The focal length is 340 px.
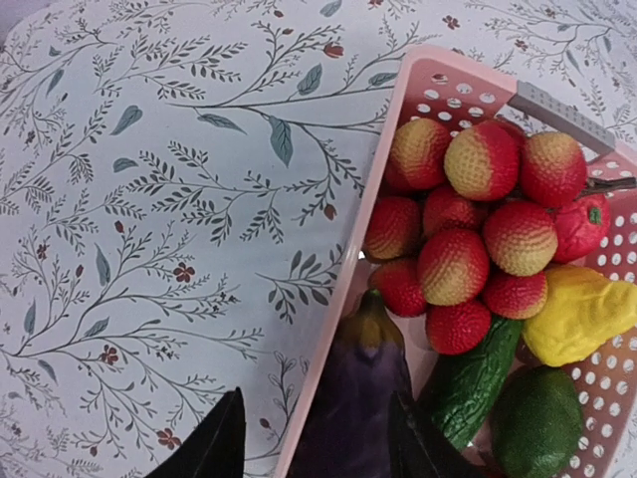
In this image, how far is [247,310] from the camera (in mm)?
217

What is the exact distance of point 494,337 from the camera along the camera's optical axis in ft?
0.584

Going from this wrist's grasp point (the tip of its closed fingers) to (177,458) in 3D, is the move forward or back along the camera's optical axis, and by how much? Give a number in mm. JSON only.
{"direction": "back", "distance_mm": 36}

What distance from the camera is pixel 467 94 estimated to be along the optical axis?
0.547ft

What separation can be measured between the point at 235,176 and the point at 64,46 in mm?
257

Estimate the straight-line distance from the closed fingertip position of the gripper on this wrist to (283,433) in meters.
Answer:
0.142

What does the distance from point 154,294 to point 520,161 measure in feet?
0.774

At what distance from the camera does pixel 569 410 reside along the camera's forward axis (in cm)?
15.4

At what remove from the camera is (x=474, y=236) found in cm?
15.1

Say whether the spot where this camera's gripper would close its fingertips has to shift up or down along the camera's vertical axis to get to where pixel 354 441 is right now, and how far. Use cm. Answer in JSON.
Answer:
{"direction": "down", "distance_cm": 4.9}

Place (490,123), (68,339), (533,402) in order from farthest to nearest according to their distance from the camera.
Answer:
(68,339) > (533,402) > (490,123)

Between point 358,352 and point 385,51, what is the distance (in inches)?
8.82

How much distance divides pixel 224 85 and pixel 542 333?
0.282m

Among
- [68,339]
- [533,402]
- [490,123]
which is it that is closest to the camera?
[490,123]

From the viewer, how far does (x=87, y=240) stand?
222 mm

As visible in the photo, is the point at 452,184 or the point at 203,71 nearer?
the point at 452,184

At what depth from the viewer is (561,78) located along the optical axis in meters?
0.244

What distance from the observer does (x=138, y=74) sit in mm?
239

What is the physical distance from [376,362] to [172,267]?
149mm

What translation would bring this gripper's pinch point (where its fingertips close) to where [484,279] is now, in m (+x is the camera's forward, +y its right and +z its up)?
(0.057, 0.081, 0.030)

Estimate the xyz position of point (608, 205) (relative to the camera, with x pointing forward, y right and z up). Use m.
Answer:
(0.170, 0.198, 0.020)

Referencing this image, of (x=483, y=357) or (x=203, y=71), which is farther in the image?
(x=203, y=71)

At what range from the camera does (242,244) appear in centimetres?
22.2

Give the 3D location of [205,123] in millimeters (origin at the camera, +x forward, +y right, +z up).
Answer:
(233, -81, 82)

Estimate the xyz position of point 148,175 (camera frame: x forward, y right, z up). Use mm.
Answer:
(228, -123, 44)

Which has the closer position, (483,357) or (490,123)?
(490,123)
